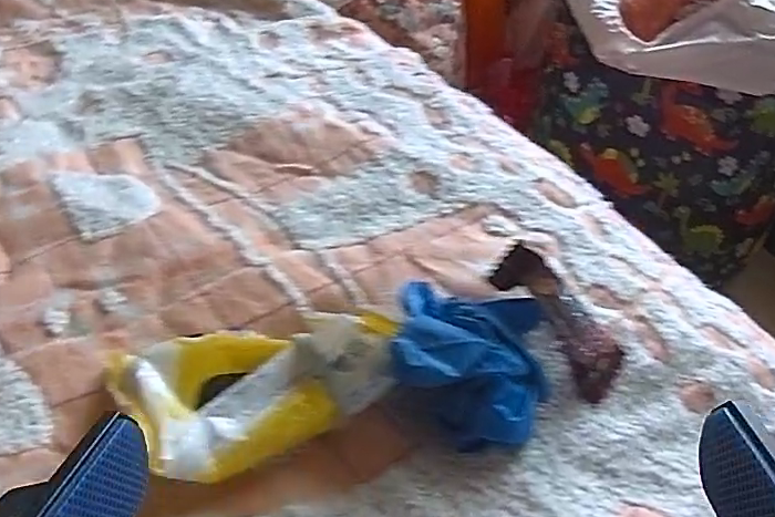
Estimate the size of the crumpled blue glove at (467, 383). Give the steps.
Physical size ~ 5.7 cm
Opposite edges: (459, 450), (478, 300)
Size in pixels = sqrt((478 - 459)**2 + (450 - 300)**2) = 151 px
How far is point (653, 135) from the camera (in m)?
1.077
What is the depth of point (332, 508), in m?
0.205
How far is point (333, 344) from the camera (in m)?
0.223
